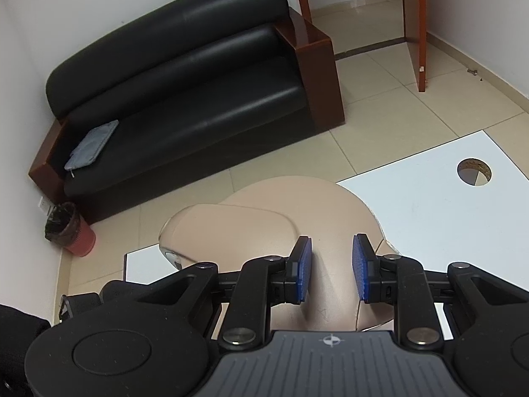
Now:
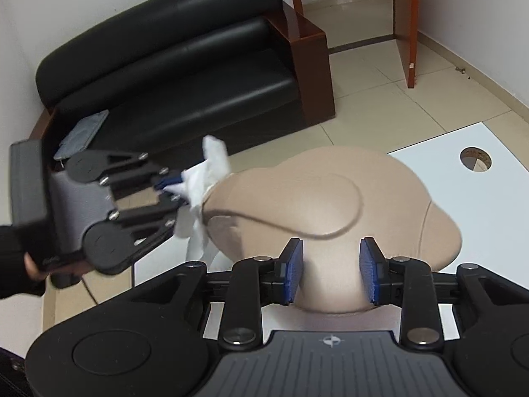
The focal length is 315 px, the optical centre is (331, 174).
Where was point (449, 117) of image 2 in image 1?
[461, 121]
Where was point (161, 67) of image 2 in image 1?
[170, 77]
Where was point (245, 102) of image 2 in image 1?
[252, 111]
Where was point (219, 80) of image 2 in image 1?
[227, 89]
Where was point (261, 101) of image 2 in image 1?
[269, 109]
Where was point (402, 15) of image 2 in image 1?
[412, 17]
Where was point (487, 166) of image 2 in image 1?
[487, 178]
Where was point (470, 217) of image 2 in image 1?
[465, 236]
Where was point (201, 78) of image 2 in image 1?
[210, 87]
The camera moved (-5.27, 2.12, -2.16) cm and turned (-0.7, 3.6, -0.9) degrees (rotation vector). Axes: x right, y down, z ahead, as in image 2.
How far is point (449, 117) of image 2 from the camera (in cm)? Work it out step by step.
Match in image 1: (461, 121)
Lens distortion: too large to triangulate
Depth ≈ 191.9 cm
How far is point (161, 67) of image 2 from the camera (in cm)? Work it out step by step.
Match in image 1: (170, 77)
Lens distortion: too large to triangulate
Depth ≈ 171.9 cm
